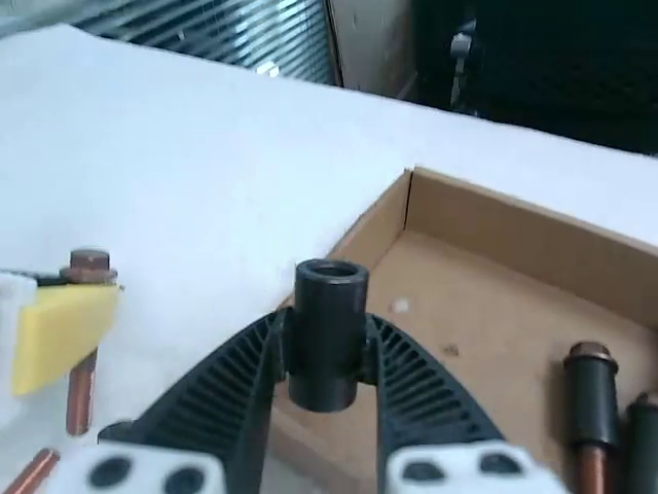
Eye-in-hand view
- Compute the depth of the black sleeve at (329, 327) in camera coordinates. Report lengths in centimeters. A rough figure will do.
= 12
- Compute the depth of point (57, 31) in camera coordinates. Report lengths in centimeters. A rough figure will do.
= 59
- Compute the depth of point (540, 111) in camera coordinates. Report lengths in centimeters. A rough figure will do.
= 62
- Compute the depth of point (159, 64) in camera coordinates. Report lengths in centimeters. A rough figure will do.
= 50
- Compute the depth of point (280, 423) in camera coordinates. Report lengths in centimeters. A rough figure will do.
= 17
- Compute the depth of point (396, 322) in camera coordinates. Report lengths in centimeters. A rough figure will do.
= 23
